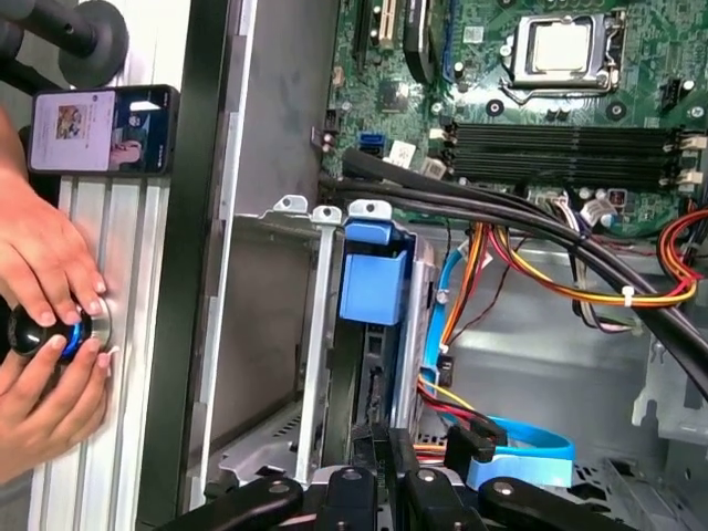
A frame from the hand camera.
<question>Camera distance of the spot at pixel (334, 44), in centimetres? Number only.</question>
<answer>33.3</answer>
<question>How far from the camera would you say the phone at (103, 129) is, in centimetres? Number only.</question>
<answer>39.4</answer>
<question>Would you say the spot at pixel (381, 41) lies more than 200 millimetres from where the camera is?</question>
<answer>yes</answer>
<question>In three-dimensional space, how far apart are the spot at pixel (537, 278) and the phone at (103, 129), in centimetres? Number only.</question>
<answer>38.8</answer>
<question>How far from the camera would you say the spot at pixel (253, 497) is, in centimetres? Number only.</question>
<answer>9.6</answer>
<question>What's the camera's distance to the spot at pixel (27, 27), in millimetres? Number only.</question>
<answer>349</answer>
